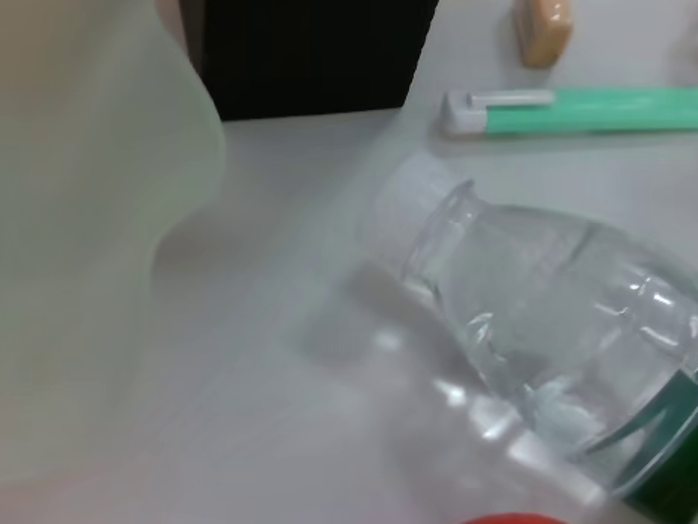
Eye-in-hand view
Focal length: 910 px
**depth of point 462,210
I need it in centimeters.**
~24.6 centimeters

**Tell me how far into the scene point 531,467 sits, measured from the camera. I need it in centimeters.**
~25.9 centimeters

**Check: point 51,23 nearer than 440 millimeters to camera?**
yes

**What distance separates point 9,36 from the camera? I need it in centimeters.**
~28.1 centimeters

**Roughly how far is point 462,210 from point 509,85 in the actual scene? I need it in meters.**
~0.103 meters

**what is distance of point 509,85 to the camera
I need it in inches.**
~13.1 inches

